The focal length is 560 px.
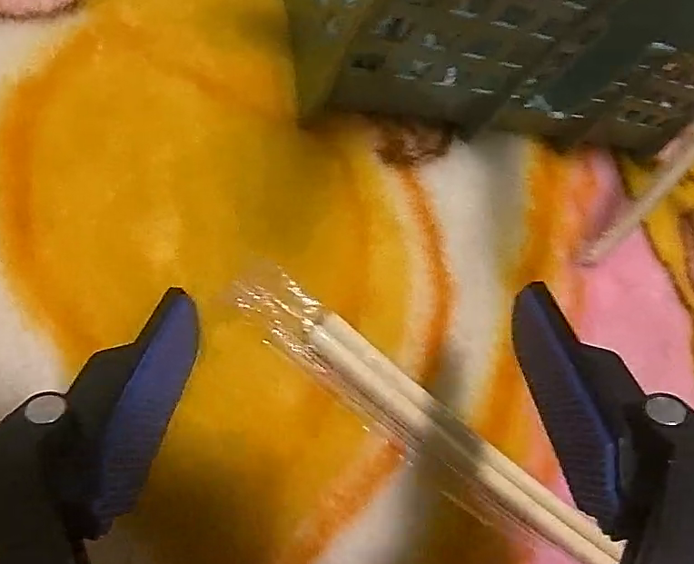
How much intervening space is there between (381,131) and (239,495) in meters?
0.111

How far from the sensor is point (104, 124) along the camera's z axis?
0.127 m

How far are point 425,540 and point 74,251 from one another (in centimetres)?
10.7

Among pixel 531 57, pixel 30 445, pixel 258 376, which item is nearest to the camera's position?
pixel 30 445

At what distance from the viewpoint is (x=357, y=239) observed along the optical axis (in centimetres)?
14.9

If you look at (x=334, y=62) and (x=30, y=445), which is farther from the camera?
(x=334, y=62)

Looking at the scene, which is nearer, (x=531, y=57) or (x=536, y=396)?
(x=536, y=396)

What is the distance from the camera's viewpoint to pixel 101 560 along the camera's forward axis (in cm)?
9.6

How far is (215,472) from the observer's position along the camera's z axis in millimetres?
114

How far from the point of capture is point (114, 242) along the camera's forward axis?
4.73 inches

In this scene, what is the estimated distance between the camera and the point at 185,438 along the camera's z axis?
0.114 m

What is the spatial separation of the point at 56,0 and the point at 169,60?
1.58 inches

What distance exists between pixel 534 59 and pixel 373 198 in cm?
6.3

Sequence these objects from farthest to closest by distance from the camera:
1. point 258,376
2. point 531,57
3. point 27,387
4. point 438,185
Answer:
point 438,185
point 531,57
point 258,376
point 27,387

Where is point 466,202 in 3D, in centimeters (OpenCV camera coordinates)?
(3.7, -2.4, 17.1)

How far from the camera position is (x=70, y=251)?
11.4cm

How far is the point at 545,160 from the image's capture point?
198mm

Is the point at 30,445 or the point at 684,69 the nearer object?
the point at 30,445

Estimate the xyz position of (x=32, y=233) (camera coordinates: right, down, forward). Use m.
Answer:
(-0.070, -0.008, 0.111)

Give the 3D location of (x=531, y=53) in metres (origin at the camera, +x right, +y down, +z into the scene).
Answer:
(0.054, -0.064, 0.145)

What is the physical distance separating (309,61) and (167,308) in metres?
0.087

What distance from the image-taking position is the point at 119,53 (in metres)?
0.135

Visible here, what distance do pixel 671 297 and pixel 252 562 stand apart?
0.190 m
